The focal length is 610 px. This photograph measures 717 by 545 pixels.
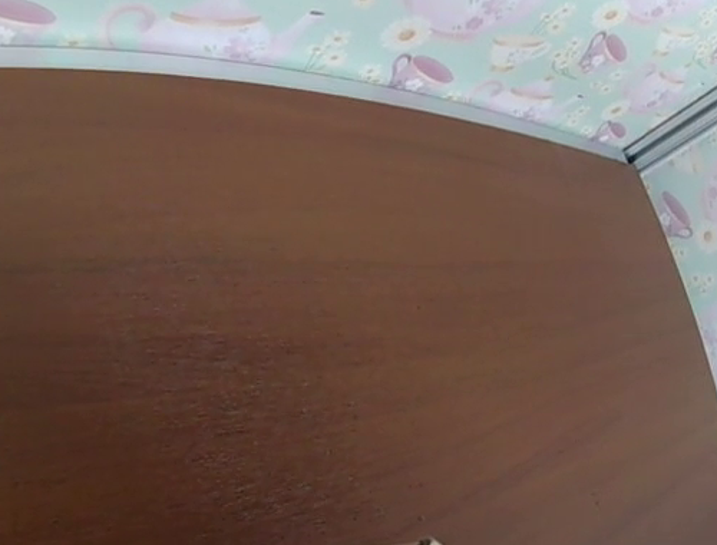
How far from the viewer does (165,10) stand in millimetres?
329

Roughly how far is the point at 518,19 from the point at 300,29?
0.575 feet

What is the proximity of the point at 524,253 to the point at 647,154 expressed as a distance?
38.9 cm

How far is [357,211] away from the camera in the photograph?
14.37 inches

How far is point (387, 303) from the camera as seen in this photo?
349 mm

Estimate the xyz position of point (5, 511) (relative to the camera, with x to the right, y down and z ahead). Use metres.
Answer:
(-0.138, 0.092, 0.192)

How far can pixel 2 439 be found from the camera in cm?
20.4

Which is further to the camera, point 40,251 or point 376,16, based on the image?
point 376,16

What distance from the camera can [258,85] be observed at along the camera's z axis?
0.364 m

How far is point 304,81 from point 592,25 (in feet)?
0.852

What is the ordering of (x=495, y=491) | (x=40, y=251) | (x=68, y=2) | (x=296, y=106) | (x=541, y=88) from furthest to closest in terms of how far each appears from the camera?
(x=541, y=88) > (x=296, y=106) > (x=495, y=491) > (x=68, y=2) > (x=40, y=251)

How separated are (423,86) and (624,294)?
26.2 centimetres

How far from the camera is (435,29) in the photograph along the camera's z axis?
0.425 meters

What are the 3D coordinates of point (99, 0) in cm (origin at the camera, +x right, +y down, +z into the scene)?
(-14.6, -16.1, 30.1)

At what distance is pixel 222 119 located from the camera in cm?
33.6

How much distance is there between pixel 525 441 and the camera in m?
0.370

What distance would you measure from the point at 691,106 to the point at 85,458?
73.8 centimetres

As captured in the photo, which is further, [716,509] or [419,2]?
[716,509]

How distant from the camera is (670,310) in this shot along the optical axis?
1.899ft

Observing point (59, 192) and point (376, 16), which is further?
point (376, 16)

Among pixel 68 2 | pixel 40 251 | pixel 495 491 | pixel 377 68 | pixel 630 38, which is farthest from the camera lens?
pixel 630 38

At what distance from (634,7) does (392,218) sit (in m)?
0.304

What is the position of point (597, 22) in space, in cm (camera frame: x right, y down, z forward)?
(20.8, -21.8, 45.8)
